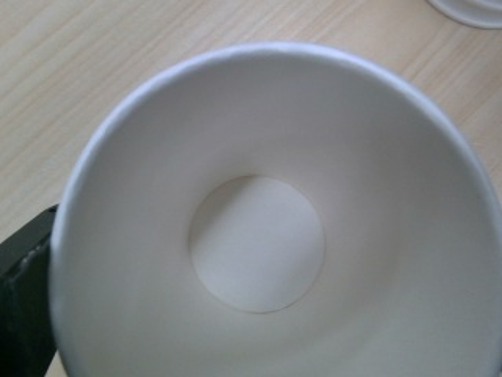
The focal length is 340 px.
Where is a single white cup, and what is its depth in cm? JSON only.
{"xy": [280, 228], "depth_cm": 12.0}
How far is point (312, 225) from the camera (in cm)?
11.8
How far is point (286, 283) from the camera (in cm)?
11.4
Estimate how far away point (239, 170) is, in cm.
11.2
